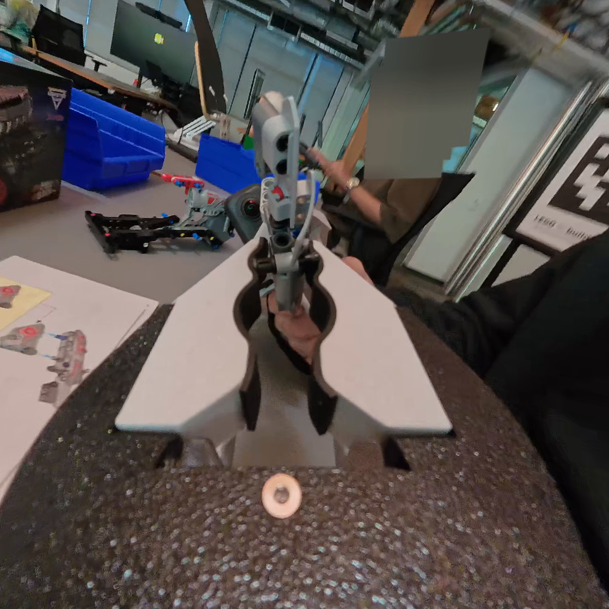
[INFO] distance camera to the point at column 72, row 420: 64 millimeters
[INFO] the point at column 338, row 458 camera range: 237 millimeters
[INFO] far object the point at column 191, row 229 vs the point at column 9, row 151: The point at column 191, row 229
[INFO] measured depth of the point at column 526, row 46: 2891 millimeters
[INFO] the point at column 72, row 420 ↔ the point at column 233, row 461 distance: 154 millimeters
